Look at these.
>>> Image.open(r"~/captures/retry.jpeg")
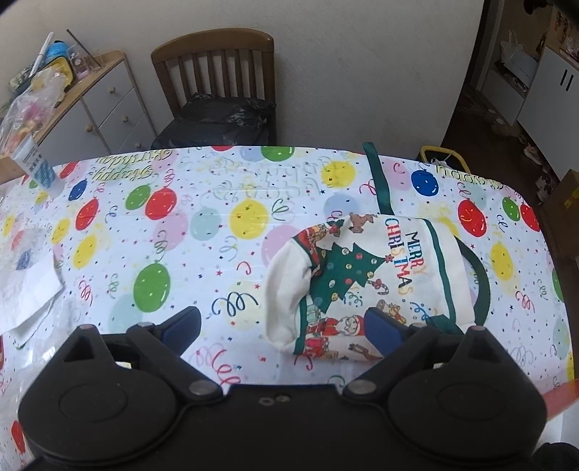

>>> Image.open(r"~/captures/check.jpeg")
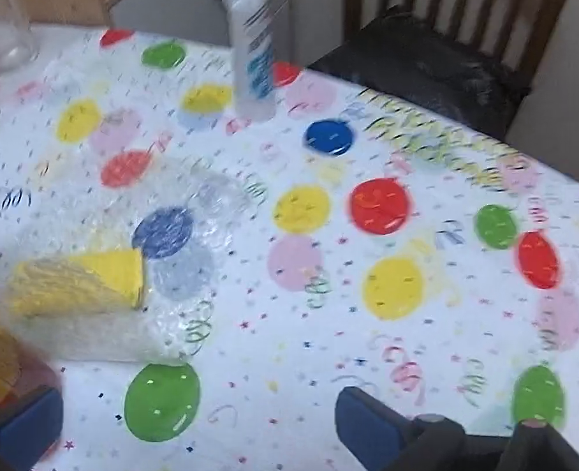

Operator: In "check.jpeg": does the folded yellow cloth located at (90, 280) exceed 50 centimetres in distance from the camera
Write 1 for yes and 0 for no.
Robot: 0
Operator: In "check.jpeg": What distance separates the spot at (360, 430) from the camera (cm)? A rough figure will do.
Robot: 12 centimetres.
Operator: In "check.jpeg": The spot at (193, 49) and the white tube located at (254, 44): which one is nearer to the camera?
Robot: The white tube located at (254, 44).
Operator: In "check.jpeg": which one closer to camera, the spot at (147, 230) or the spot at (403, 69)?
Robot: The spot at (147, 230).
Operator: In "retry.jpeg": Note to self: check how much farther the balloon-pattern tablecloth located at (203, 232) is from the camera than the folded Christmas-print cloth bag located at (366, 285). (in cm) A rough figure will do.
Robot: 6 centimetres.
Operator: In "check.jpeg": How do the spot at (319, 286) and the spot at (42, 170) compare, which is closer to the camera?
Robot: The spot at (319, 286).
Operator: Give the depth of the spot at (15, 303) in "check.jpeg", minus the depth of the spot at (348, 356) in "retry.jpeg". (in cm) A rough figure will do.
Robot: 9 centimetres.
